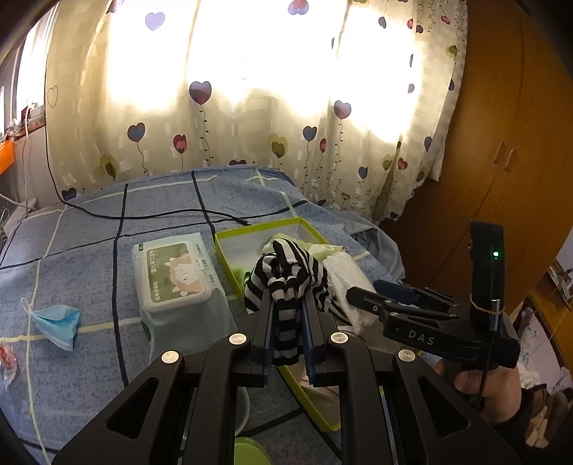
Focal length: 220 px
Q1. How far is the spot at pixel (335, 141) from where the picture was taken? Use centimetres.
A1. 68.7 centimetres

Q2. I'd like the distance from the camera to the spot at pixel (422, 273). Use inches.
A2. 35.2 inches

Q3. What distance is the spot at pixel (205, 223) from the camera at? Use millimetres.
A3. 363 millimetres

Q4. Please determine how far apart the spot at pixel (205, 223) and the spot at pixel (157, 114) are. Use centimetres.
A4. 30.3 centimetres

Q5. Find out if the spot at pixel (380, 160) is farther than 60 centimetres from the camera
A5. yes

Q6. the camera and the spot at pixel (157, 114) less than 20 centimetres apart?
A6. no

